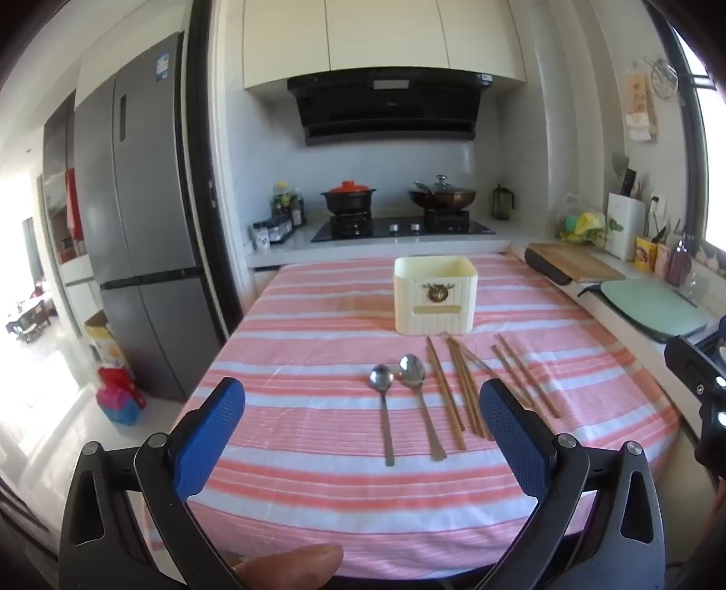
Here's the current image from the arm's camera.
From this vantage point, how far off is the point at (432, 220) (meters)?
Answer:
1.176 m
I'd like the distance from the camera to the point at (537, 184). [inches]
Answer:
39.4 in
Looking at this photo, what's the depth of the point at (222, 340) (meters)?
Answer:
1.092 m
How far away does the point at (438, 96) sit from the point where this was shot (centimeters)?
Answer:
103.0 cm
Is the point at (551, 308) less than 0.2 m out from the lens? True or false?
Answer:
False
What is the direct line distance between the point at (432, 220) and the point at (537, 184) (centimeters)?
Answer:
53.3 cm
